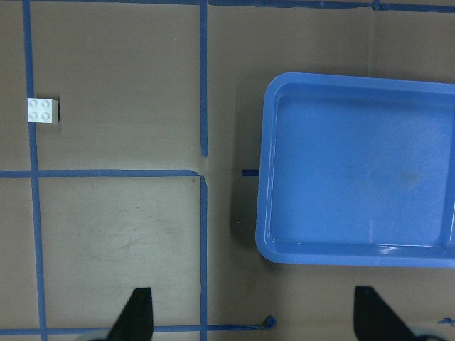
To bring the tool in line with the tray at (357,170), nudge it right.
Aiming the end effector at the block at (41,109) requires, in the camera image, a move up.
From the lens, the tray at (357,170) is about 49.3 cm away.
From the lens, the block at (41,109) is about 45.5 cm away.
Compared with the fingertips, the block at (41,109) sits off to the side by 27.3 cm to the left.
